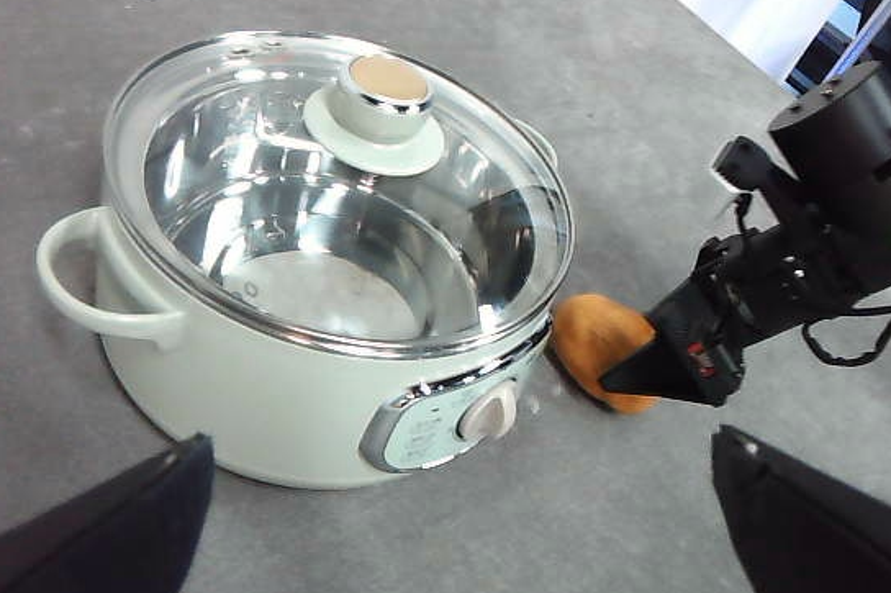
- the pot at <313, 261> approach-axis distance ahead of gripper: 36.3 centimetres
- the pot at <313, 261> left or right of hand: Left
